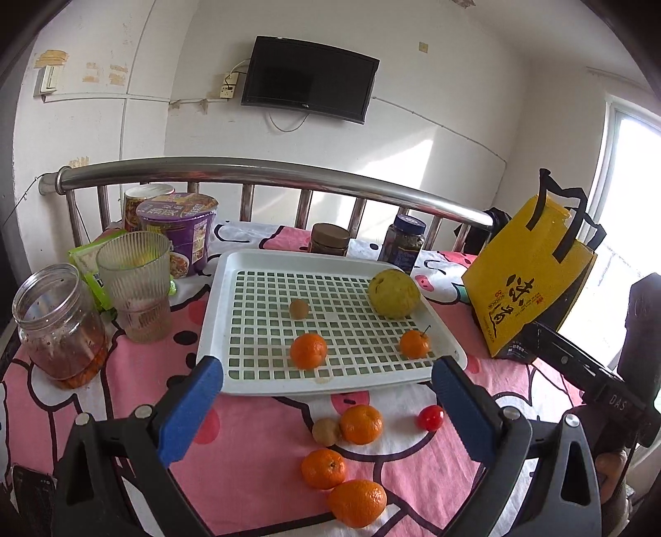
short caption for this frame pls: Gripper over fruit and tray on a bed
How far into the scene is the large yellow-green fruit at (393,293), counting from the camera (cm)? The large yellow-green fruit at (393,293) sits about 33.0cm away.
Distance of the steel rail at (264,174) from camera < 100cm? (yes/no) yes
What's the camera's distance to the yellow paper bag at (529,281) (cm)? Roughly 31.4cm.
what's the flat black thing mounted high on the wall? A TV
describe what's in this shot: A gripper with blue pads reaches over a bed with a pink patterned cover, where fruit, a white tray, jars, a cup and a yellow bag are laid out.
the small brown fruit at (299,309) further from lens than the white slotted tray at (231,264)
(yes/no) no
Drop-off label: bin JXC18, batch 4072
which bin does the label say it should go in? It should go in bin JXC18.
